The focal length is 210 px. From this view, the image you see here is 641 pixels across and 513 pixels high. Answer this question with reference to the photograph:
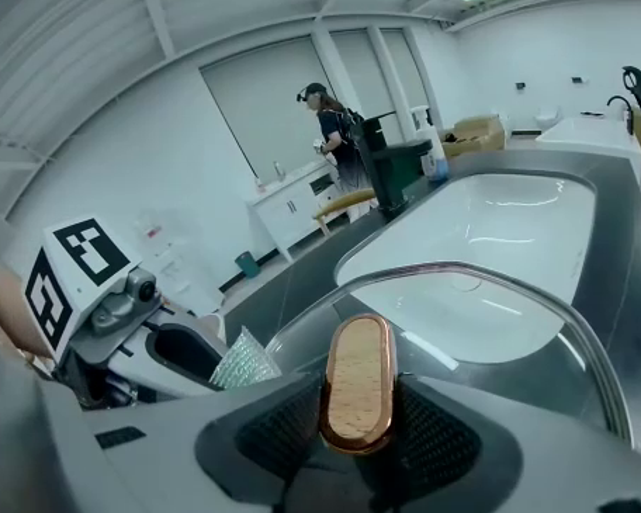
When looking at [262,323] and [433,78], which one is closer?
[262,323]

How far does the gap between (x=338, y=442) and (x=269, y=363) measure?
93mm

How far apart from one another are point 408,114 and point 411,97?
45.4 cm

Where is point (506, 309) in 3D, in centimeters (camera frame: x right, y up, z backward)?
(15.5, -4.4, -13.3)

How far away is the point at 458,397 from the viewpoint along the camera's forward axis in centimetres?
6.0

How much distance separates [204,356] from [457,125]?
3.353 metres

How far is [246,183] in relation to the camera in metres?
2.478

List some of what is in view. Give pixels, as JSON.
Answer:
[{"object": "glass lid", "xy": [551, 323]}]

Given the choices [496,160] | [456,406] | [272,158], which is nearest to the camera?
[456,406]

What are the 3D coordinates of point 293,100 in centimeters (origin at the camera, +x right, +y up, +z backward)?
(-42.0, 202.1, -246.8)

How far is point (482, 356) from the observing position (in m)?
0.119

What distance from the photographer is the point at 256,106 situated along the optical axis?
235.0cm

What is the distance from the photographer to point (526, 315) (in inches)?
4.60

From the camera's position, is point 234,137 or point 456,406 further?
point 234,137

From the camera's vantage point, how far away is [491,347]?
12.0 centimetres

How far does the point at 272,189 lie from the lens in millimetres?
2342

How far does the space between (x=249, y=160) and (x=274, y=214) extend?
2.567 feet

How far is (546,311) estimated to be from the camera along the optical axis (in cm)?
10.6
